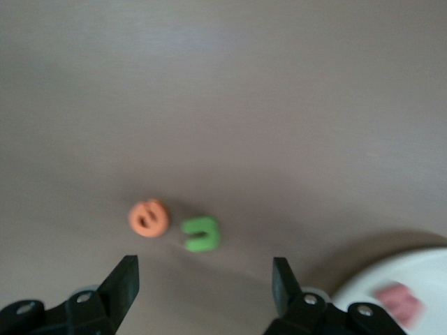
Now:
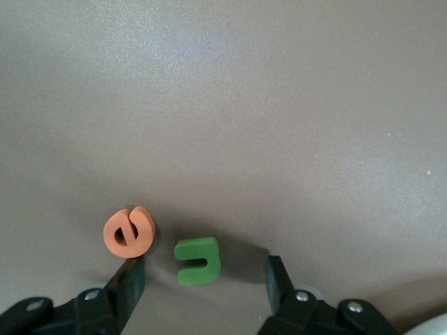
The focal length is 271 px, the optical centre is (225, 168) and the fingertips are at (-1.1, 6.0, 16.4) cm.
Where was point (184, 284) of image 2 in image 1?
[193, 251]
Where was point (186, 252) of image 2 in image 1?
[192, 228]
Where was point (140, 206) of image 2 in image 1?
[156, 198]
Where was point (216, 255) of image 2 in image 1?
[217, 230]
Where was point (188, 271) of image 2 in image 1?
[195, 241]
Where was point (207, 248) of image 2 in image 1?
[208, 224]
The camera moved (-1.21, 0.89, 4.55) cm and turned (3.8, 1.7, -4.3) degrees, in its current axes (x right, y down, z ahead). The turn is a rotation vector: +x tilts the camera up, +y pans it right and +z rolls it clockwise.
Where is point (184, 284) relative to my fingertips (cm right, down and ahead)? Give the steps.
Same point in image 1: (193, 251)
Lens distortion: small, but the point shifts too little to triangulate reliably
Depth by eye ~ 14.7 cm
Right of the camera = (x - centre x) * depth / focal length = (184 - 225) * 14.7 / 271 = -2.2 cm
Down from the camera = (y - centre y) * depth / focal length = (284 - 168) * 14.7 / 271 = 6.3 cm
From the fingertips = (right, down, depth) - fingertips = (-2.2, 6.3, 14.7) - (-1.1, 6.0, 16.4) = (-1.1, 0.3, -1.7) cm
Between the fingers? yes
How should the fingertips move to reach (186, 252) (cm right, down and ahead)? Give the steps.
Same point in image 1: (192, 228)
Lens distortion: small
With the camera's turn undone = (192, 228) rotated by (-3.8, -1.7, 4.3) degrees = (178, 244)
Parallax in x = 178 - 186 = -8 px, too small to triangulate
Depth by eye ~ 14.5 cm
Right of the camera = (x - centre x) * depth / focal length = (186 - 225) * 14.5 / 271 = -2.1 cm
Down from the camera = (y - centre y) * depth / focal length = (252 - 168) * 14.5 / 271 = 4.5 cm
From the fingertips = (right, down, depth) - fingertips = (-2.1, 4.5, 14.5) - (-1.1, 6.0, 16.4) = (-1.0, -1.5, -1.9) cm
Between the fingers? maybe
